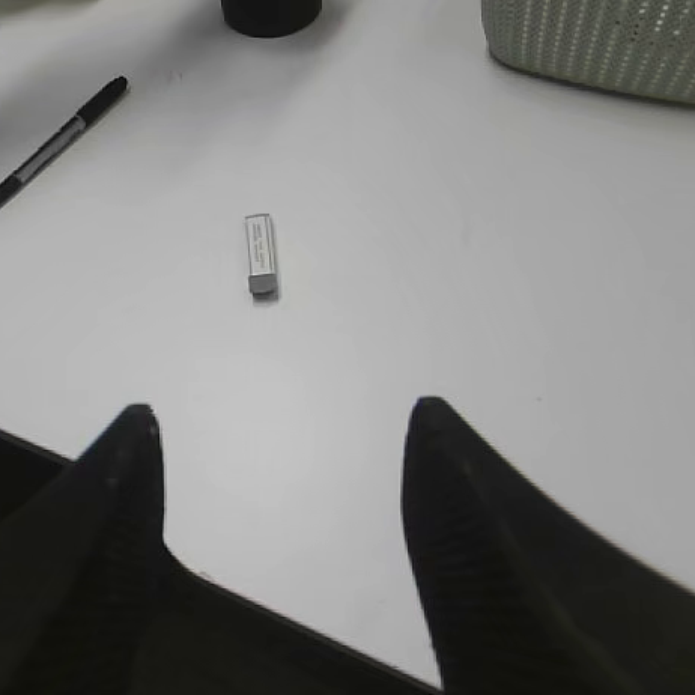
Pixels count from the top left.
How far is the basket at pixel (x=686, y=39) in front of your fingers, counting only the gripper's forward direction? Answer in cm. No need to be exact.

Roughly 33 cm

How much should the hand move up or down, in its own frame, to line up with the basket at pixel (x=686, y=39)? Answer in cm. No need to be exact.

Up: 4 cm

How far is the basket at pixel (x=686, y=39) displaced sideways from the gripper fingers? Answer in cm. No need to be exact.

Right: 23 cm

